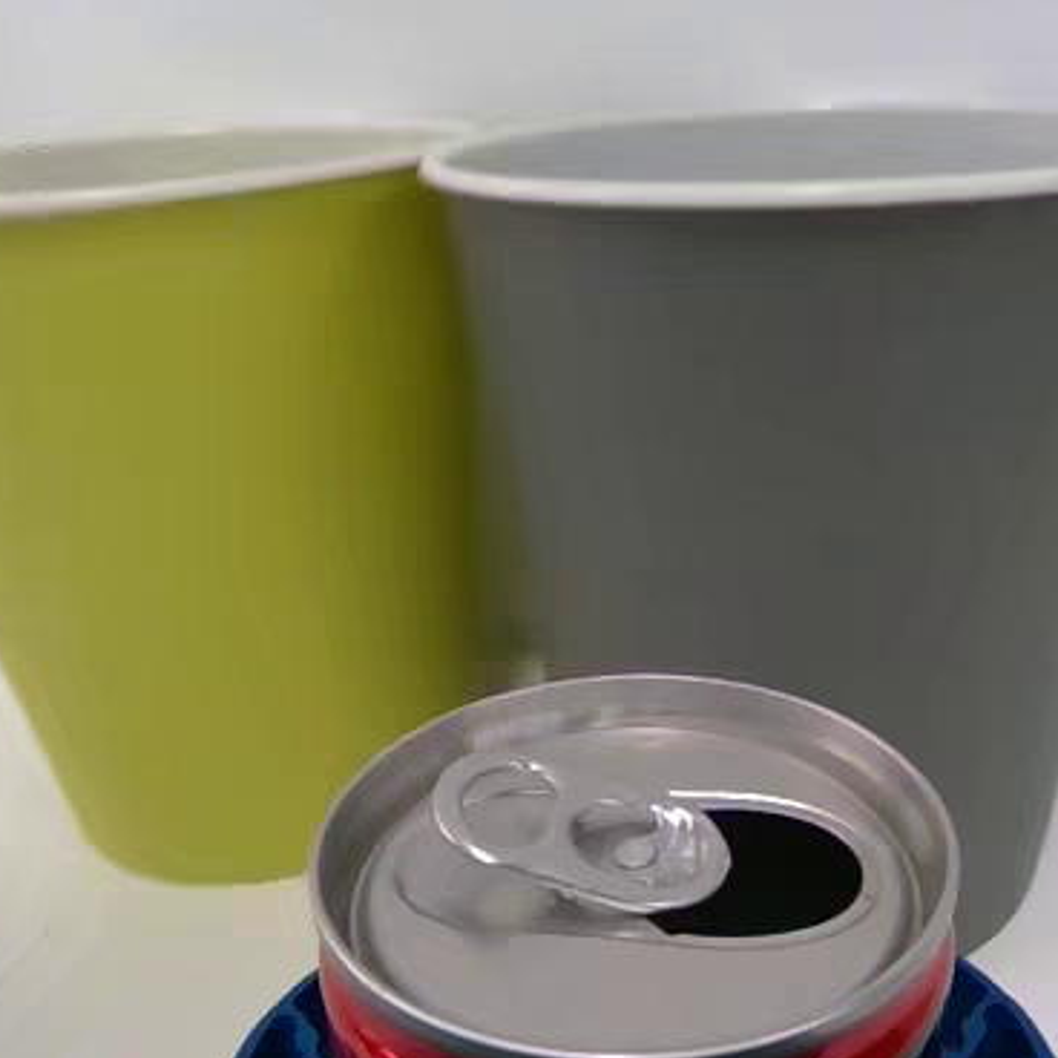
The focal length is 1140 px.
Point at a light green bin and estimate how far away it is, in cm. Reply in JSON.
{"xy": [214, 475], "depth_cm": 31.3}
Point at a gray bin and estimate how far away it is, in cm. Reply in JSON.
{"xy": [904, 426], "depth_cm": 23.8}
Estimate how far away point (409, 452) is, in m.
0.35
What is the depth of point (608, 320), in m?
0.24
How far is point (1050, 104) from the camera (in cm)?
36.9
